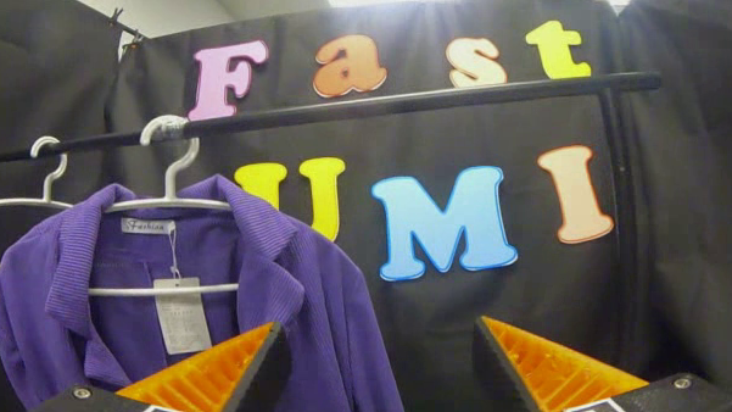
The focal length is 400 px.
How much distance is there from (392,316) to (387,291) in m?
0.073

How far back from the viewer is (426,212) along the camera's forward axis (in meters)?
0.988

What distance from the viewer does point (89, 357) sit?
248mm

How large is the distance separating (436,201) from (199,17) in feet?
8.764

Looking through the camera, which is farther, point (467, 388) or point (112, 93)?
point (112, 93)

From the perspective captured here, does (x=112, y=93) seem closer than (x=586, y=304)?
No

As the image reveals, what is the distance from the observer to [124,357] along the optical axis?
0.308 metres

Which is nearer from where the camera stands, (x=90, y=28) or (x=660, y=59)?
(x=660, y=59)

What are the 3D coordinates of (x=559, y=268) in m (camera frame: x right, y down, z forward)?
(0.488, 0.199, 0.905)

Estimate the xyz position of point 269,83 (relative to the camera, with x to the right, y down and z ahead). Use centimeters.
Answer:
(-30.9, -43.0, 115.1)

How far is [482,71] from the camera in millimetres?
1059

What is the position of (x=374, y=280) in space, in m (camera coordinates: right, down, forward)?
(0.021, 0.219, 0.986)

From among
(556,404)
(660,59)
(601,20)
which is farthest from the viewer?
(601,20)

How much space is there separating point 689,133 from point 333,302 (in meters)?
0.944

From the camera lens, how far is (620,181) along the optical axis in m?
0.255

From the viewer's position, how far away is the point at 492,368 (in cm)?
12.7

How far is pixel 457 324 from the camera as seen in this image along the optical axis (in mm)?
927

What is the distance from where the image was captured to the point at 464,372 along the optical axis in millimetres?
901

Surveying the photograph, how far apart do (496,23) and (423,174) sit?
0.648 metres

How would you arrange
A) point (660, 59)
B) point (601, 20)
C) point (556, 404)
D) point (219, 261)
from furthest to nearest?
1. point (601, 20)
2. point (660, 59)
3. point (219, 261)
4. point (556, 404)

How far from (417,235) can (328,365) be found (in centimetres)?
62.8

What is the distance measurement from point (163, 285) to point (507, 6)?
4.391ft

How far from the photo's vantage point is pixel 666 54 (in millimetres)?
754
